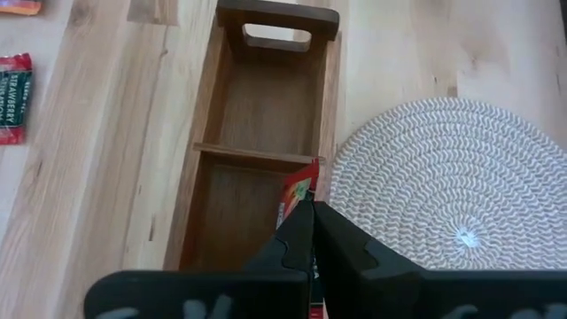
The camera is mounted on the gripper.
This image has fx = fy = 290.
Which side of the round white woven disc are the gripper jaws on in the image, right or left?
left
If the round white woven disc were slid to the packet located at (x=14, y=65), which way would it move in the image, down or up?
up
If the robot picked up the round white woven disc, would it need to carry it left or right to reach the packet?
left
